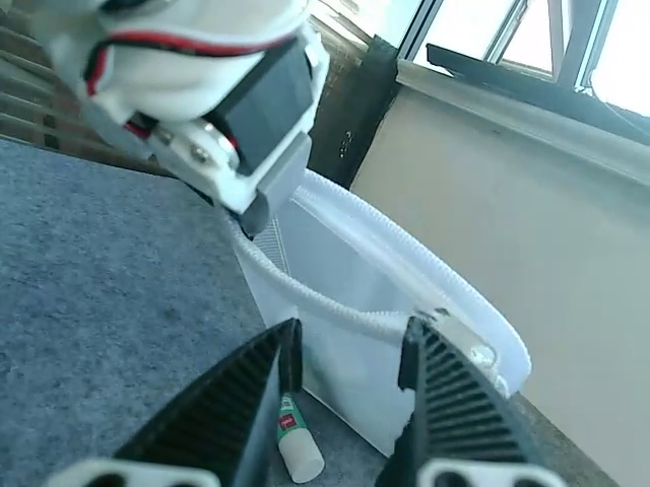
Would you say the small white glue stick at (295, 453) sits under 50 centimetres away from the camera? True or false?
true
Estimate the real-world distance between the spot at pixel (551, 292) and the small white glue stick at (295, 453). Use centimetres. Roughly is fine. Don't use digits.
thirty-six centimetres
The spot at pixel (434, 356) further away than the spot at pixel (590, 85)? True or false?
false
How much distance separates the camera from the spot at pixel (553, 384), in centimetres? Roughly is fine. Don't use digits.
fifty centimetres
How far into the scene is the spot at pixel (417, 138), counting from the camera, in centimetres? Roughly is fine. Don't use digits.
sixty-nine centimetres
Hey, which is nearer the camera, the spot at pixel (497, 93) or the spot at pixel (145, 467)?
the spot at pixel (145, 467)
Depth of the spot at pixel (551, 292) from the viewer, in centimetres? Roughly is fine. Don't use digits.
fifty-one centimetres
